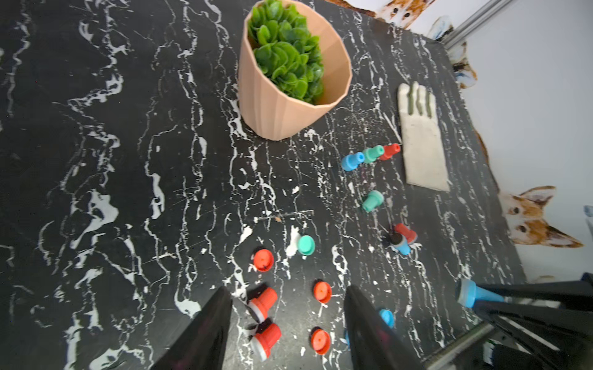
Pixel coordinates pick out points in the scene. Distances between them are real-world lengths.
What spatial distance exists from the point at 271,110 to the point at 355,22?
41.9 cm

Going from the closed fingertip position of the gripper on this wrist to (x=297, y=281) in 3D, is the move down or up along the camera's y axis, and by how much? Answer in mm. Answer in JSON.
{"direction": "down", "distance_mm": 83}

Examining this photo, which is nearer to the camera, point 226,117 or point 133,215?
point 133,215

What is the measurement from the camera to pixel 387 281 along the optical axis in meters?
0.35

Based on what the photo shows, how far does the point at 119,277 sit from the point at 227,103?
0.788ft

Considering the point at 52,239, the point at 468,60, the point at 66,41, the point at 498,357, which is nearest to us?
the point at 52,239

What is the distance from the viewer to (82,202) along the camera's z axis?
21.9 cm

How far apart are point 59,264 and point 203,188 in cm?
14.8

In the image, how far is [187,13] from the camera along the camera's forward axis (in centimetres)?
32.1

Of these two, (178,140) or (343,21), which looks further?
(343,21)

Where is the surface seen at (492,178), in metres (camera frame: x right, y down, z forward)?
(0.597, -0.004, 0.609)

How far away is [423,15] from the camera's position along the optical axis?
1.917ft

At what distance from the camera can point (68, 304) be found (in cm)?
19.7

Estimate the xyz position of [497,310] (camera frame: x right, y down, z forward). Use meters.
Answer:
(0.191, 0.112, 0.191)

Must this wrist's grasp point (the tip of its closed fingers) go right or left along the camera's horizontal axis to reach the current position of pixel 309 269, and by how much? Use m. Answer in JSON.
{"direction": "right", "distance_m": 0.028}

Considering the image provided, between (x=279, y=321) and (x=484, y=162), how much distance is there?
26.57 inches

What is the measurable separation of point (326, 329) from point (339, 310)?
30mm

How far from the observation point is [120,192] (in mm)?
234

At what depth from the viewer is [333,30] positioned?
10.34 inches

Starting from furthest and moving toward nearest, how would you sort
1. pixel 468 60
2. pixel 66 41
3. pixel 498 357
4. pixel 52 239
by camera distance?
pixel 468 60 > pixel 498 357 > pixel 66 41 > pixel 52 239

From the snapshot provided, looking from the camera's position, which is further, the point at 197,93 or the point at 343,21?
the point at 343,21

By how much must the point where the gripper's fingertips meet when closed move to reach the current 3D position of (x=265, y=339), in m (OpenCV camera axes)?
(-0.028, 0.123, 0.146)

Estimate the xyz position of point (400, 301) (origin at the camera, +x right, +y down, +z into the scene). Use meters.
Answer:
(0.188, 0.193, 0.353)

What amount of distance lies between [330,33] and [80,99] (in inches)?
12.12

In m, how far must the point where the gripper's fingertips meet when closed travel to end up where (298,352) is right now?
0.24

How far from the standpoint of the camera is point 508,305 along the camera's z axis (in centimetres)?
18.9

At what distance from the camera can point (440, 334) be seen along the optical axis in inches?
14.64
